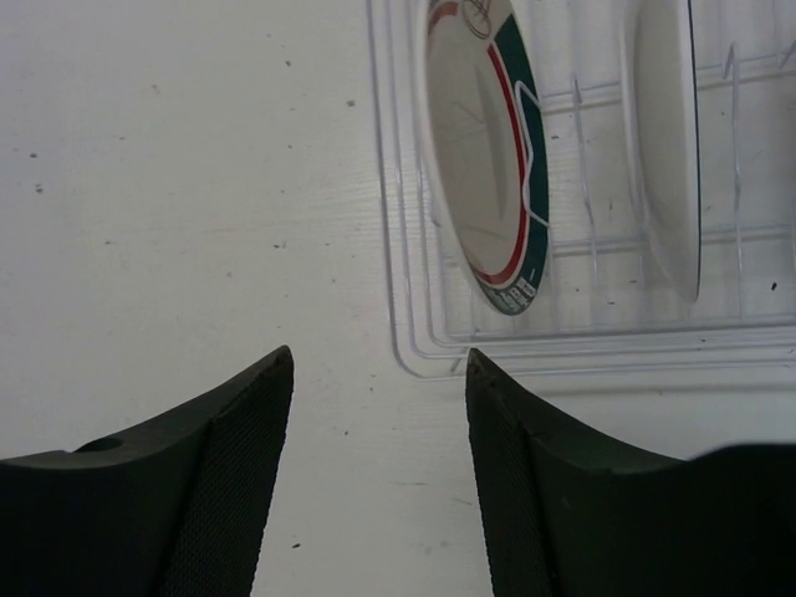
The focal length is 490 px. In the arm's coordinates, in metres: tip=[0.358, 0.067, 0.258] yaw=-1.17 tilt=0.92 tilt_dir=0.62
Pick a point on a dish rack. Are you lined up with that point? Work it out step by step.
Dish rack: pixel (606, 314)
Spot straight below the gripper: (477, 327)
Error right in the image ≈ 0.096 m
Error up in the image ≈ 0.011 m
Image right, in the arm's axes = (cos(yaw), sin(yaw)) = (cos(-1.17), sin(-1.17)) = (0.390, -0.921)
Image up, in the arm's axes = (-sin(yaw), cos(yaw)) = (0.921, 0.390)
Move = error right × image right + error up × image up = 0.096 × (0.390, -0.921) + 0.011 × (0.921, 0.390) = (0.048, -0.084) m
Target = tip + move = (0.358, 0.067) + (0.048, -0.084) = (0.406, -0.017) m
Length of the move = √(0.048² + (-0.084)²) = 0.097 m
Lined up (within 0.02 m)? 0.097 ≥ 0.02, so no
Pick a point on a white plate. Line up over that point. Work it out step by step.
White plate: pixel (656, 36)
Spot straight below the gripper: (477, 327)
Error right in the image ≈ 0.089 m
Error up in the image ≈ 0.119 m
Image right, in the arm's axes = (cos(yaw), sin(yaw)) = (cos(-1.17), sin(-1.17)) = (0.390, -0.921)
Image up, in the arm's axes = (-sin(yaw), cos(yaw)) = (0.921, 0.390)
Move = error right × image right + error up × image up = 0.089 × (0.390, -0.921) + 0.119 × (0.921, 0.390) = (0.144, -0.036) m
Target = tip + move = (0.358, 0.067) + (0.144, -0.036) = (0.502, 0.031) m
Length of the move = √(0.144² + (-0.036)²) = 0.148 m
Lined up before moving (within 0.02 m)? 0.148 ≥ 0.02, so no
